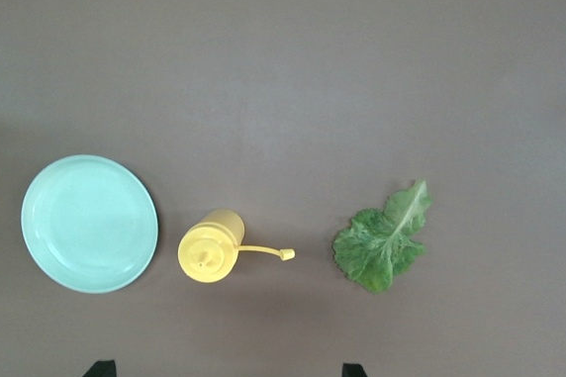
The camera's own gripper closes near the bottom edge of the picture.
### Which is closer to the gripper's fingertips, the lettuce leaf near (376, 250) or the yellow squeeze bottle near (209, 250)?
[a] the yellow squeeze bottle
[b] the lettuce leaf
[a] the yellow squeeze bottle

